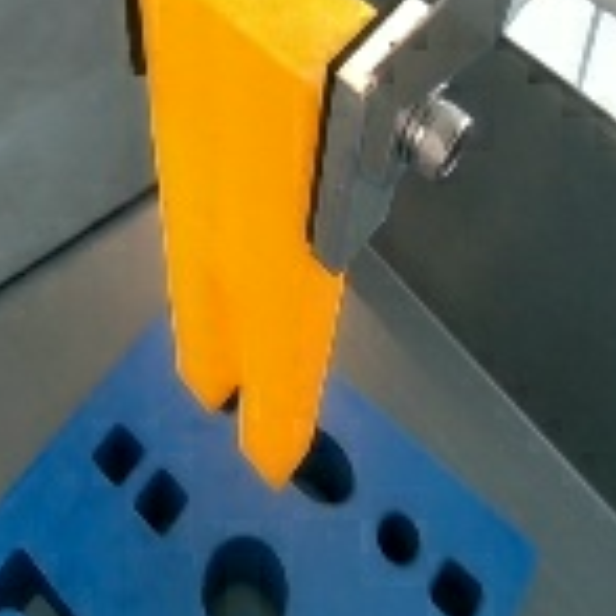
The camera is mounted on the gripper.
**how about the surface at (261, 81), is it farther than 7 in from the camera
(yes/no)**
No.

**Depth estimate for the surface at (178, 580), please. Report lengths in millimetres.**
Roughly 329 mm.

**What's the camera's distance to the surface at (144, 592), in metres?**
Roughly 0.324 m.

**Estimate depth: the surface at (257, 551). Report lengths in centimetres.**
Roughly 35.1 cm.

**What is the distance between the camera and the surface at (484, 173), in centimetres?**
Roughly 43.0 cm.

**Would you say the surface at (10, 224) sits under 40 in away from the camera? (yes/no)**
Yes.

